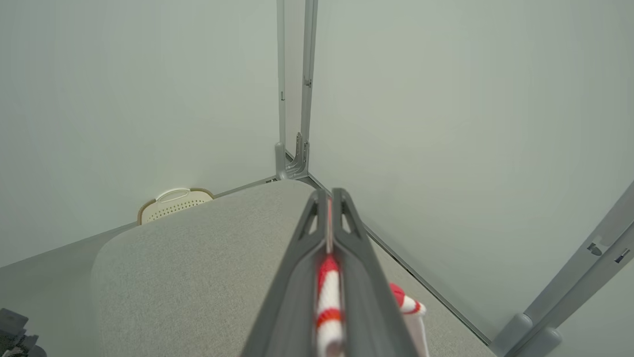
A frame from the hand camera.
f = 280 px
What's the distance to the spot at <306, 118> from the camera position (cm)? I'd say 113.5 cm.
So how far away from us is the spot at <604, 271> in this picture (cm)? I'd estimate 48.7 cm.
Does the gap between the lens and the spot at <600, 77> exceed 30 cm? yep
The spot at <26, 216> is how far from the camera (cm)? It's roughly 74.3 cm from the lens.
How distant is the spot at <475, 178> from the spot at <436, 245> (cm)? ~23.7 cm
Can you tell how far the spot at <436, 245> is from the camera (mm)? Maybe 785 mm.
